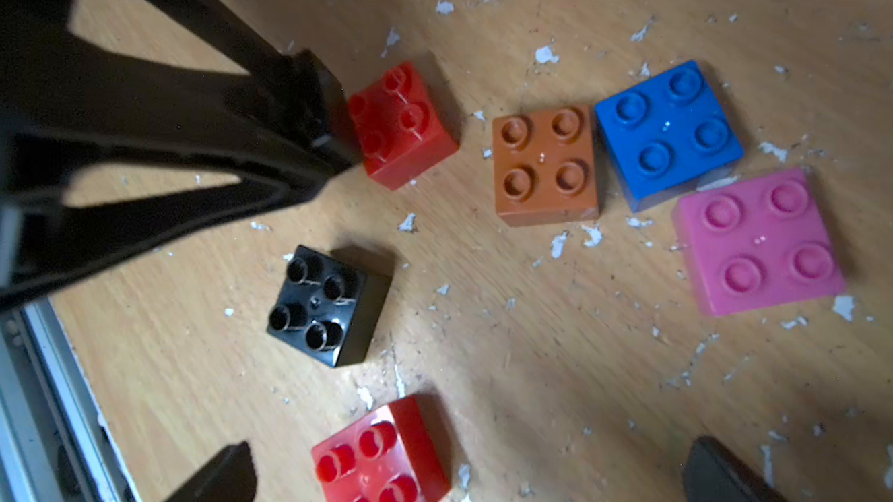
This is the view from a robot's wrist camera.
A sideways reach starts at the orange brick seen at <546, 182> and ends at the pink brick seen at <753, 232>. Which image direction is that, right or left?
A) right
B) left
Answer: A
To slide the pink brick seen at <753, 232> away from the orange brick seen at <546, 182>, which way do I push it, right or left, from the camera's view?
A) left
B) right
Answer: B
